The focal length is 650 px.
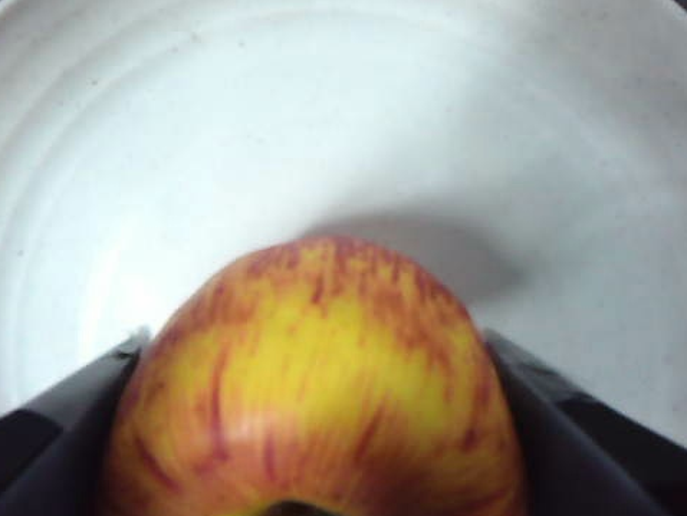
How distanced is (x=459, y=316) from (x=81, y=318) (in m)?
0.093

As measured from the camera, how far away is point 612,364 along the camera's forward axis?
5.66 inches

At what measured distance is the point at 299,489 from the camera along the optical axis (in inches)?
3.11

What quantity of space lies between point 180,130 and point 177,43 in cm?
1.9

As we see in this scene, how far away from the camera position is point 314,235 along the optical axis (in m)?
0.145

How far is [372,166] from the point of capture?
142mm

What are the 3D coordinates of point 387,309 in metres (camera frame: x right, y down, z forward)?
(0.006, 0.007, 0.088)

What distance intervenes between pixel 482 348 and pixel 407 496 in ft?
0.090

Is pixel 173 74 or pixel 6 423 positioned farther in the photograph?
pixel 173 74

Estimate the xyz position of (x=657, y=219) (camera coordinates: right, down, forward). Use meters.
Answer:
(0.063, -0.008, 0.134)

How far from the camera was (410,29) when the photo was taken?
0.131 metres

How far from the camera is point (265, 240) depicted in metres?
0.146

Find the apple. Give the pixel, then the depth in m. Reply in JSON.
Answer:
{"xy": [314, 400], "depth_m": 0.079}

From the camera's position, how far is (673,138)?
128 mm

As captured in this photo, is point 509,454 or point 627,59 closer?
point 509,454

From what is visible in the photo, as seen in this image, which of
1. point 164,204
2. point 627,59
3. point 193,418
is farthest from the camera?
point 164,204

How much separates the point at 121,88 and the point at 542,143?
3.56 inches

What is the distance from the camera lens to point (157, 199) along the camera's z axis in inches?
5.70

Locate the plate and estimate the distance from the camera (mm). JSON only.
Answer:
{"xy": [275, 68], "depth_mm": 137}
